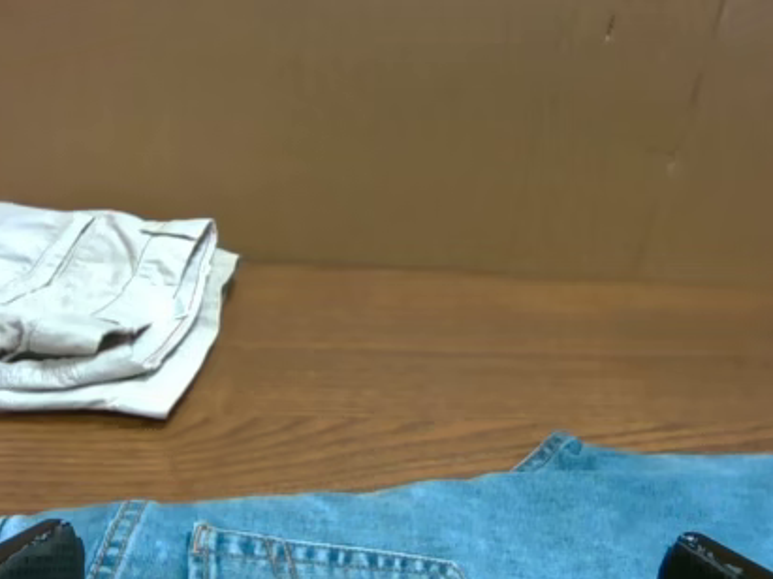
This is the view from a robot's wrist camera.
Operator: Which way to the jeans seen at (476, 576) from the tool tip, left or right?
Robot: right
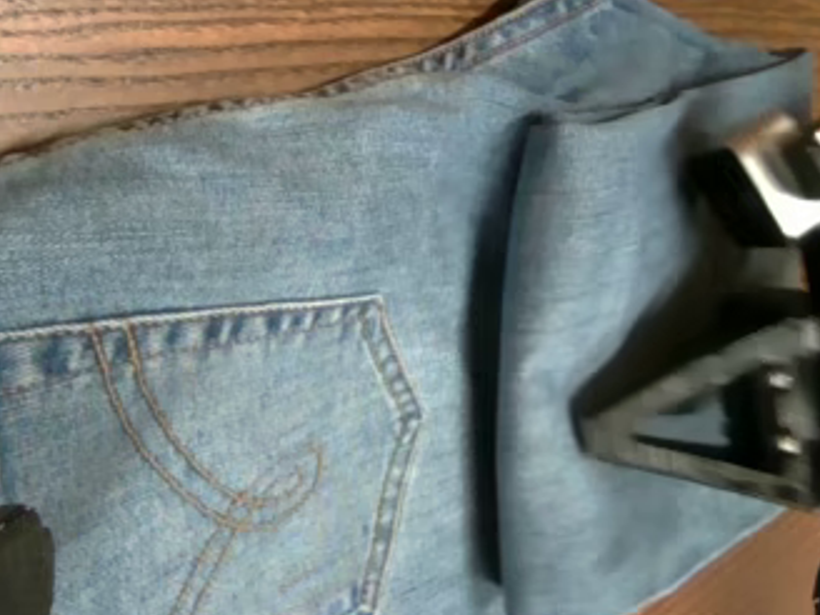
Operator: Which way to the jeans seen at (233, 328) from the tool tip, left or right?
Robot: left
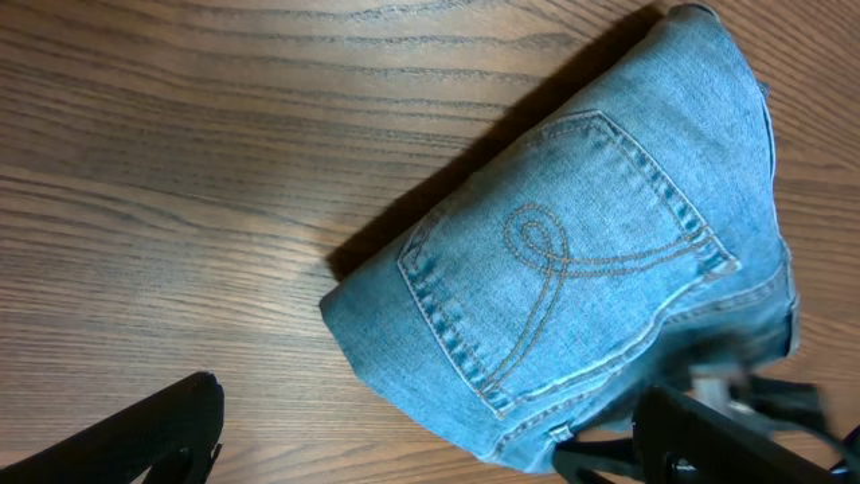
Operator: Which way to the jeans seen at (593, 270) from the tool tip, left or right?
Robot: right
